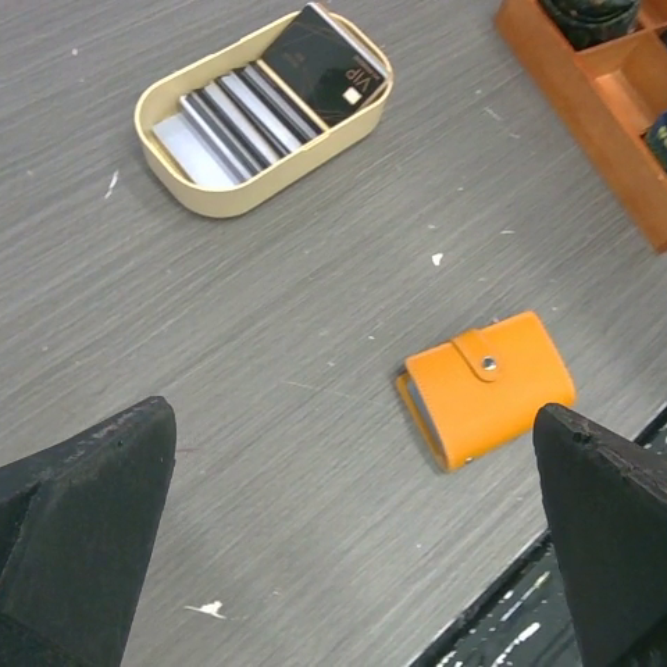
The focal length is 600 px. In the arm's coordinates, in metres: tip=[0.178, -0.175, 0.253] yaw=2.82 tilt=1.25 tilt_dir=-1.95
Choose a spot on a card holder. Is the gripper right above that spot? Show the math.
Card holder: pixel (474, 385)
Spot straight below the gripper: (293, 508)
Error right in the image: about 0.114 m
Error up in the image: about 0.077 m
Image right, in the arm's axes = (cos(yaw), sin(yaw)) = (cos(2.82), sin(2.82)) = (-0.949, 0.316)
Image up, in the arm's axes = (-sin(yaw), cos(yaw)) = (-0.316, -0.949)
Move = error right * image right + error up * image up = 0.114 * (-0.949, 0.316) + 0.077 * (-0.316, -0.949) = (-0.133, -0.037) m
New position = tip + move = (0.178, -0.175) + (-0.133, -0.037) = (0.045, -0.212) m
Distance to move = sqrt((-0.133)^2 + (-0.037)^2) = 0.138 m
Lined up (within 0.02 m)? 0.138 >= 0.02, so no
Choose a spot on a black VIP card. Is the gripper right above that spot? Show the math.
Black VIP card: pixel (335, 75)
Spot straight below the gripper: (293, 508)
Error right in the image: about 0.017 m
Error up in the image: about 0.302 m
Image right, in the arm's axes = (cos(yaw), sin(yaw)) = (cos(2.82), sin(2.82)) = (-0.949, 0.316)
Image up, in the arm's axes = (-sin(yaw), cos(yaw)) = (-0.316, -0.949)
Move = error right * image right + error up * image up = 0.017 * (-0.949, 0.316) + 0.302 * (-0.316, -0.949) = (-0.112, -0.281) m
New position = tip + move = (0.178, -0.175) + (-0.112, -0.281) = (0.066, -0.456) m
Distance to move = sqrt((-0.112)^2 + (-0.281)^2) = 0.302 m
Lined up (within 0.02 m)? 0.302 >= 0.02, so no
